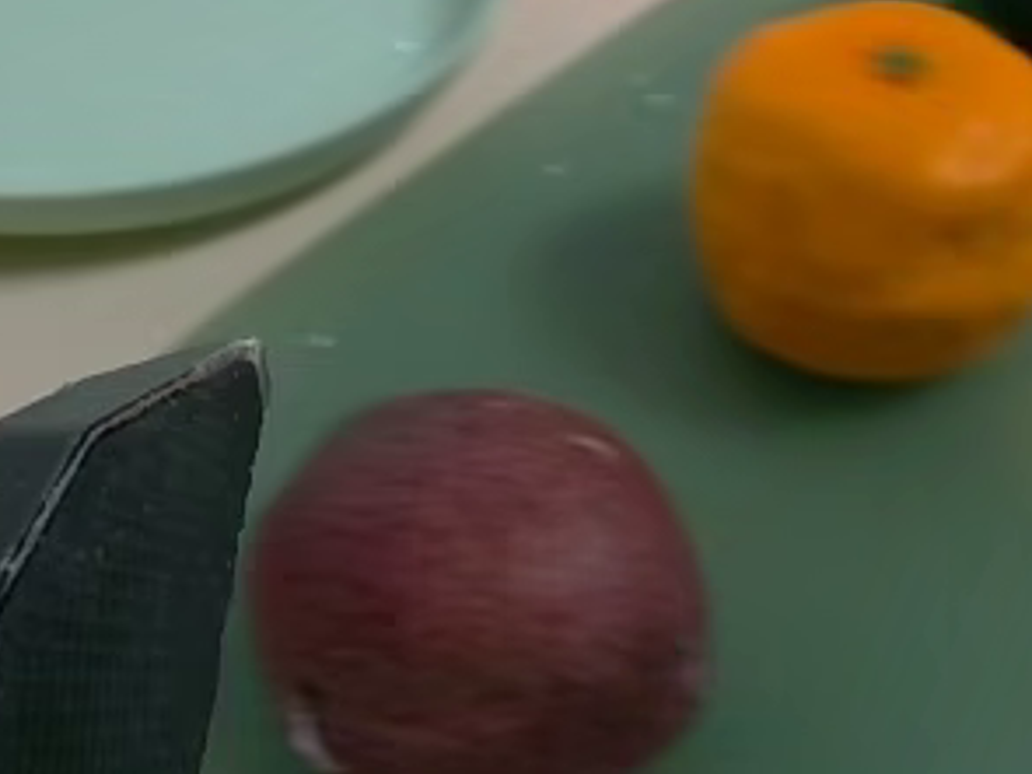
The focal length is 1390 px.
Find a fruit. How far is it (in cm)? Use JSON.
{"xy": [474, 586], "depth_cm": 15.8}
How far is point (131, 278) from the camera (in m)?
0.270
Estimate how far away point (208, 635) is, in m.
0.088
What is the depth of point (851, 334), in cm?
23.0
